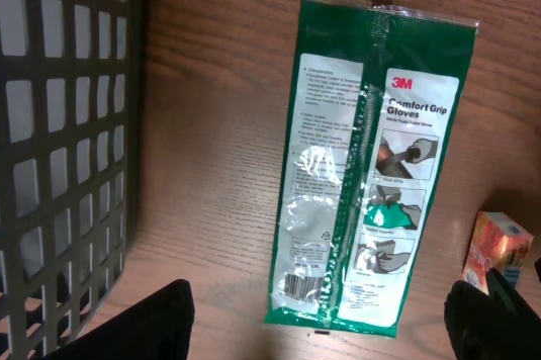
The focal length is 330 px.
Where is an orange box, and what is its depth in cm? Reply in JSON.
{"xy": [502, 241], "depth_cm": 26.1}
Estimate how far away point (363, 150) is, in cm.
27.4
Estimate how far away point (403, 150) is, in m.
0.27
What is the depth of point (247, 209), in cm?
31.1
